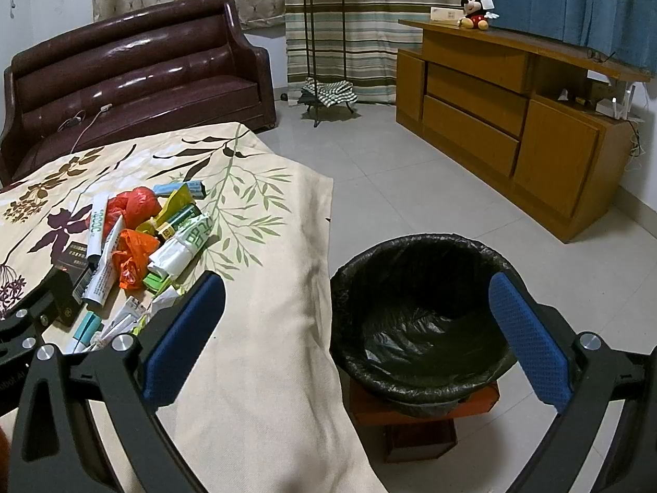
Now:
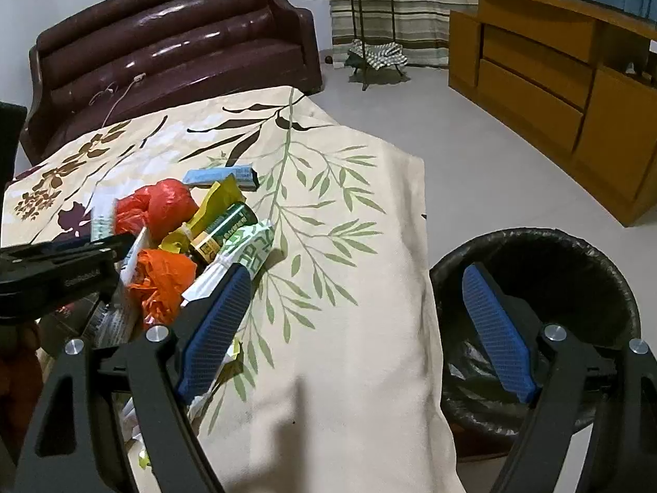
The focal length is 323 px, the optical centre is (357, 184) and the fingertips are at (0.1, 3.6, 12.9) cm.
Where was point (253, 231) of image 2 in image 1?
[198, 219]
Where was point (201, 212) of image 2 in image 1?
[163, 211]
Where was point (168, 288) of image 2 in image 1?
[139, 254]
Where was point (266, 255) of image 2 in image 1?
[207, 237]
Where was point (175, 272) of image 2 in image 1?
[144, 244]
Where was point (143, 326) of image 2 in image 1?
[121, 281]
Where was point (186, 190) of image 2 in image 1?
[154, 195]
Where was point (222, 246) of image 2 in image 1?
[176, 230]
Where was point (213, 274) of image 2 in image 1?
[169, 246]
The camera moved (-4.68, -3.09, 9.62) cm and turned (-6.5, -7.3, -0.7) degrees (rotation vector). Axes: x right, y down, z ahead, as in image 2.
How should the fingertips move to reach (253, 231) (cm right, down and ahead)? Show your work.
Same point in image 1: (198, 219)
Lens distortion: significant, but it mostly cancels in the depth
With the camera's turn undone = (198, 219) rotated by (6.5, 7.3, 0.7) degrees = (247, 180)
Parallax in y = 180 - 231 = -51 px
Pixels from centre = 180 - 184 = -4 px
Depth = (focal length · move down - pixels from centre · move ahead) / parallax = (323 · (-3.09) - (-4) · 9.62) / (-51) = (-998.07 - (-38.48)) / (-51) = -959.59 / (-51) = 18.8 cm
Right of the camera ≈ -6.4 cm
Down from the camera ≈ 2.9 cm
From the fingertips = (right, down, depth) - fingertips = (-6.4, 2.9, 18.8) - (0.1, 3.6, 12.9) = (-6.5, -0.7, 5.9) cm
Would closing now pinch that exact spot? no
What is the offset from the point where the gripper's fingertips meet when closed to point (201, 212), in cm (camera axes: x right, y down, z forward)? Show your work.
Same point in image 1: (163, 211)
Lens distortion: significant, but it mostly cancels in the depth
With the camera's turn undone = (163, 211) rotated by (6.5, 7.3, 0.7) degrees = (216, 172)
Parallax in y = 172 - 212 = -40 px
Pixels from centre = 172 - 184 = -12 px
Depth = (focal length · move down - pixels from centre · move ahead) / parallax = (323 · (-3.09) - (-12) · 9.62) / (-40) = (-998.07 - (-115.44)) / (-40) = -882.63 / (-40) = 22.1 cm
Right of the camera ≈ -11.7 cm
Down from the camera ≈ 2.1 cm
From the fingertips = (right, down, depth) - fingertips = (-11.7, 2.1, 22.1) - (0.1, 3.6, 12.9) = (-11.8, -1.5, 9.2) cm
Would closing now pinch that exact spot? no
